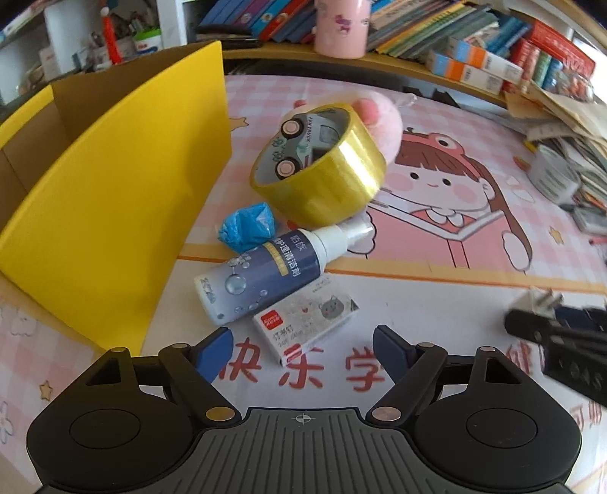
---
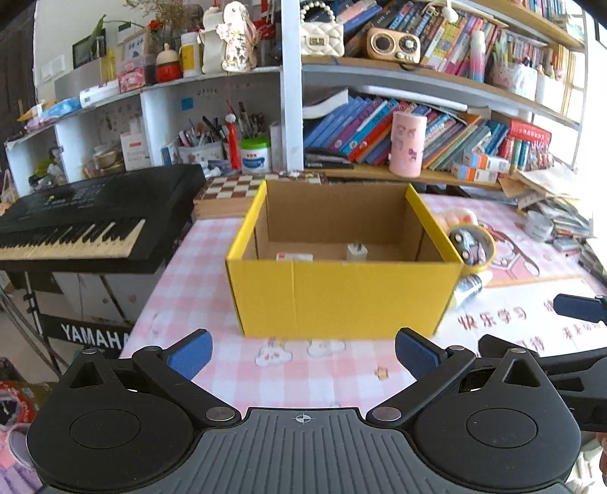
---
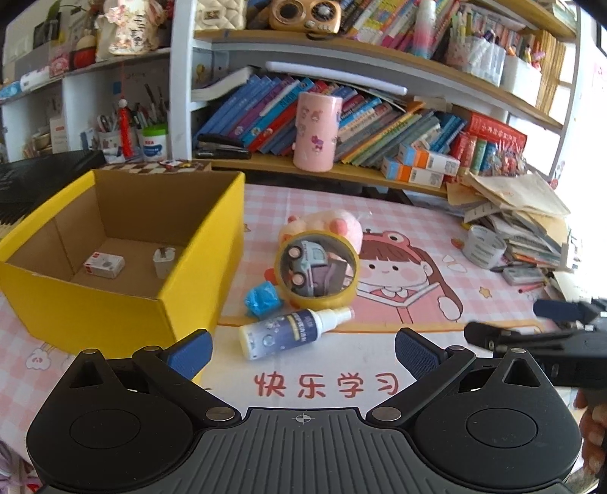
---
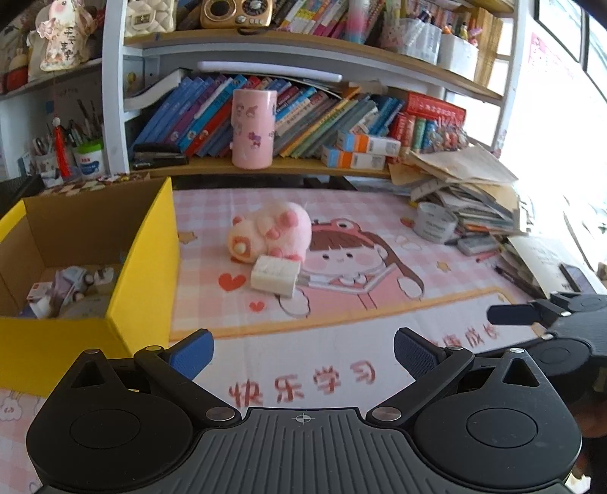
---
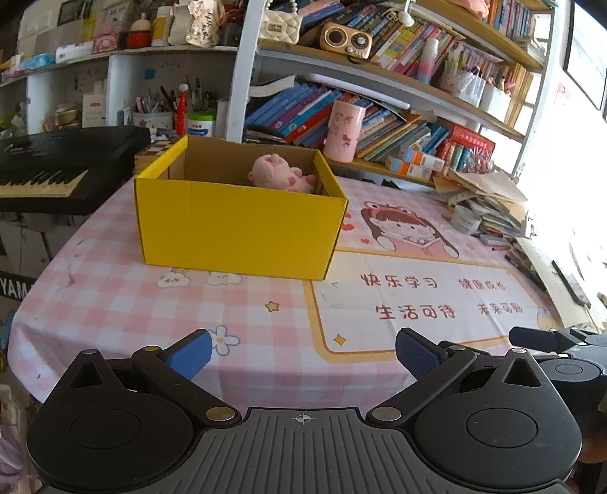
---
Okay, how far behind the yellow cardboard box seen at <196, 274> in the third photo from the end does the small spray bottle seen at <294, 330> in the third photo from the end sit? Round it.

5cm.

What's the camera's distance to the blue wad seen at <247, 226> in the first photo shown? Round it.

16cm.

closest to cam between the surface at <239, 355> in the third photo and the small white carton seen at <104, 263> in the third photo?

The surface at <239, 355> in the third photo.

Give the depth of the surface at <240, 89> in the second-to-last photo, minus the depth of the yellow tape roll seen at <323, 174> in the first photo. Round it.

32cm.

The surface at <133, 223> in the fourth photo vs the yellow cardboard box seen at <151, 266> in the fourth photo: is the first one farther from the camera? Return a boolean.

True

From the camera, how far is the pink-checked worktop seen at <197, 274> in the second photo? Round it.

43cm.

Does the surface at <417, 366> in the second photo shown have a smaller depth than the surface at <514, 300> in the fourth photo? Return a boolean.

True

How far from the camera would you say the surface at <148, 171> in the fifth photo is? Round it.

28cm.

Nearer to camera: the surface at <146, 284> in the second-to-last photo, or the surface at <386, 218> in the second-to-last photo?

The surface at <146, 284> in the second-to-last photo.

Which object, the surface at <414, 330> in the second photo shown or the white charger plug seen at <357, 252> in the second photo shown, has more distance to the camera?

The white charger plug seen at <357, 252> in the second photo shown.

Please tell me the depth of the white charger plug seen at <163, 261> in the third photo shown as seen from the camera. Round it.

31cm.

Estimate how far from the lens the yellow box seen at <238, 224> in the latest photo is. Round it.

30cm.

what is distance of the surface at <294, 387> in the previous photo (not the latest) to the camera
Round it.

23cm.

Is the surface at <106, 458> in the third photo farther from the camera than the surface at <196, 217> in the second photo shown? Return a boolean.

False

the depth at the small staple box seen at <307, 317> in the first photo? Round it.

16cm.

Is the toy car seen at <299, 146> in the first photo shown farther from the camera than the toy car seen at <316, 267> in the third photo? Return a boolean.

False

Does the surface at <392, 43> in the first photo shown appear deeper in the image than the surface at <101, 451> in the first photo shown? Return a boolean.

True

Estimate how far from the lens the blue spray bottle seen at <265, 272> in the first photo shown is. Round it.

15cm.

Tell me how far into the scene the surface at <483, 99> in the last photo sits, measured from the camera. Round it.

63cm.

